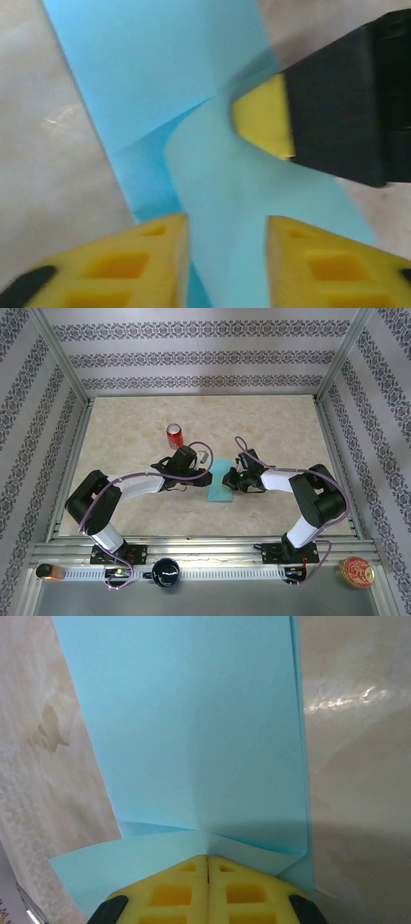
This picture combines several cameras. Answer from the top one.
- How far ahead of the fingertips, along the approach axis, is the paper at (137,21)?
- about 7.7 centimetres
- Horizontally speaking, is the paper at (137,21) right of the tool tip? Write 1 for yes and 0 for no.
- 0
